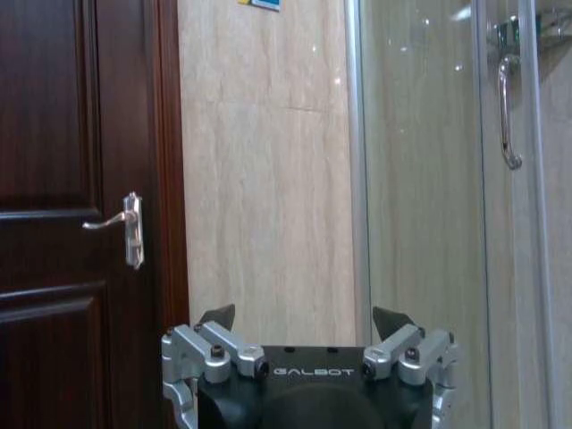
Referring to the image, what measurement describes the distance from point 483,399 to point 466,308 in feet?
0.43

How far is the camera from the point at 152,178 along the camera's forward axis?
0.70 m

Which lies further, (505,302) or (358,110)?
(358,110)

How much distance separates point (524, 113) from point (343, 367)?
0.60m

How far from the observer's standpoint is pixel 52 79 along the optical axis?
673mm

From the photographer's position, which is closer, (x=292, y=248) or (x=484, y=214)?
(x=484, y=214)

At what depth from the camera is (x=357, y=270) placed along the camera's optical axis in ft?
2.83

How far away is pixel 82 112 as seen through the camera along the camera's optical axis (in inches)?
27.37

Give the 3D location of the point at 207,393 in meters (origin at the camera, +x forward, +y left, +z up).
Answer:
(0.127, 0.035, -0.058)

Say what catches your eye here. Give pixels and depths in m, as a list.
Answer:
- beige tiled wall (269, 180): 0.782 m
- dark wooden door (81, 215): 0.692 m

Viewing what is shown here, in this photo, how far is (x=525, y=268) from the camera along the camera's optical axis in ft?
1.72

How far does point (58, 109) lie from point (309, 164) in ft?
2.04

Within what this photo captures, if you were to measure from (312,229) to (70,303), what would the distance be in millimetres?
613

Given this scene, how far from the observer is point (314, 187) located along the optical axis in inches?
32.88

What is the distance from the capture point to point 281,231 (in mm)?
791

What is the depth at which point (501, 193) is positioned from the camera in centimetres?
54.3

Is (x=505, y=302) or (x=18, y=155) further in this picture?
(x=18, y=155)

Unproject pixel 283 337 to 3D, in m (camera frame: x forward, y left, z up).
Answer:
(0.789, 0.013, -0.242)
